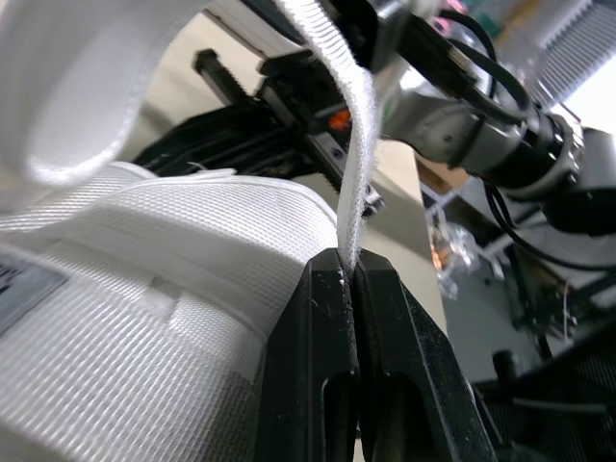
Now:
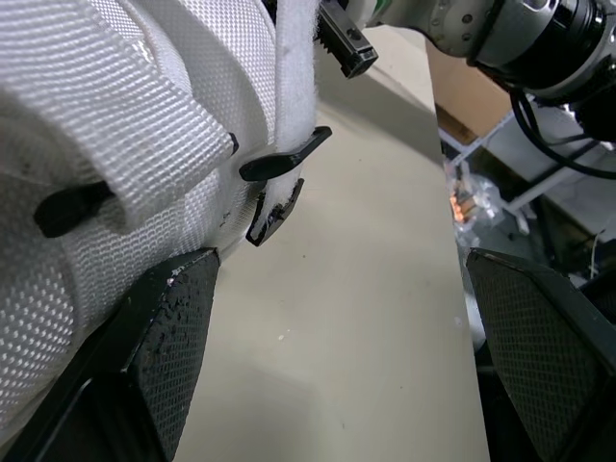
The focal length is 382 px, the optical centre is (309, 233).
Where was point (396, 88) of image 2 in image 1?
[387, 184]
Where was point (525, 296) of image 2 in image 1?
on the gripper
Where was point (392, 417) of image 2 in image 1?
out of view
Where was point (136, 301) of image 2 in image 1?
on the gripper
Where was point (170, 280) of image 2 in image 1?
on the gripper
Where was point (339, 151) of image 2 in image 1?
hidden
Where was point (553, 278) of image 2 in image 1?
on the gripper
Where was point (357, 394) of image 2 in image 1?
out of view
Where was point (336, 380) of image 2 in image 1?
out of view
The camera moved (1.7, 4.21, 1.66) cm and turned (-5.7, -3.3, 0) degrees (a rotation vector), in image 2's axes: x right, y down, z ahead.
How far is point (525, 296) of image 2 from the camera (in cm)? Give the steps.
Same point in image 1: it moves with the camera, so can't triangulate
Depth by eye ≈ 7.5 cm
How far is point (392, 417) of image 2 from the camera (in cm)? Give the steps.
Same point in image 1: out of view, so can't triangulate
Depth by eye ≈ 14.0 cm
